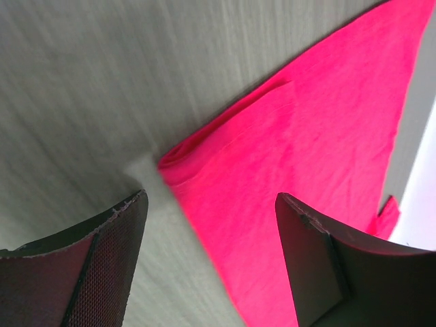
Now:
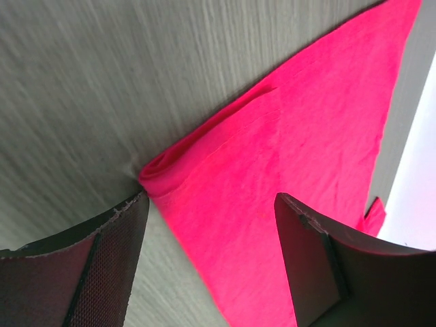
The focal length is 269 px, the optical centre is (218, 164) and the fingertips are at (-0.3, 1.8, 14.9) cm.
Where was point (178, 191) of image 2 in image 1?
[194, 180]
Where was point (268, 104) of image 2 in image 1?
[283, 97]
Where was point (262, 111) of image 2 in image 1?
[277, 104]
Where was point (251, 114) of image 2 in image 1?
[266, 106]
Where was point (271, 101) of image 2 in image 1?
[286, 94]
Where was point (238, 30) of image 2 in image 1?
[254, 24]
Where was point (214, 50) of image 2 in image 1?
[231, 43]
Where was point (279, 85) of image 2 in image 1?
[294, 78]
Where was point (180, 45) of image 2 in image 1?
[200, 38]
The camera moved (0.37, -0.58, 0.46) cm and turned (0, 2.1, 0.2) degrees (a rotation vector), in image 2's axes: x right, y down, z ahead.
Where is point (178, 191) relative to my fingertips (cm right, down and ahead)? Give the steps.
Same point in image 1: (194, 180)
Lens distortion: small, but the point shifts too little to triangulate reliably
Depth ≈ 16.2 cm
Right of the camera = (x - centre x) × depth / focal length = (178 - 218) × 16.2 / 269 = -2.4 cm
Down from the camera = (y - centre y) × depth / focal length = (191 - 164) × 16.2 / 269 = 1.6 cm
From the fingertips = (right, down, depth) - fingertips = (-2.4, 1.6, 16.2) - (-0.3, 1.8, 14.9) = (-2.1, -0.2, 1.3) cm
Would closing now pinch that exact spot? maybe
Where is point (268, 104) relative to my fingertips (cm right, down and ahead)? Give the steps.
Same point in image 1: (283, 97)
Lens distortion: small
With the camera's turn undone = (283, 97) rotated by (0, -2.1, -0.2) degrees = (272, 97)
Shift in y = 97 - 104 = -7 px, too small to triangulate
Depth ≈ 18.2 cm
Right of the camera = (x - centre x) × depth / focal length = (268 - 218) × 18.2 / 269 = 3.4 cm
Down from the camera = (y - centre y) × depth / focal length = (104 - 164) × 18.2 / 269 = -4.1 cm
From the fingertips = (right, down, depth) - fingertips = (3.4, -4.1, 18.2) - (-0.3, 1.8, 14.9) = (3.7, -5.9, 3.3) cm
Would closing now pinch that exact spot? no
